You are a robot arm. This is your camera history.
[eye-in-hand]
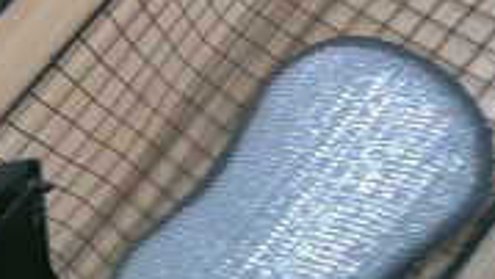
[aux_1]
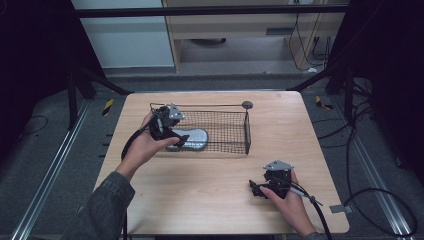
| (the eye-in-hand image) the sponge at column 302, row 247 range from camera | 8.6 in |
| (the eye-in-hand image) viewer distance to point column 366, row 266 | 8.4 in |
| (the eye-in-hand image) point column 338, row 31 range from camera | 10.6 in |
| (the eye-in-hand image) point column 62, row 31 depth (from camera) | 12.5 in |
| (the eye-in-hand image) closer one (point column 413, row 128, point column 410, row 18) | point column 413, row 128 |
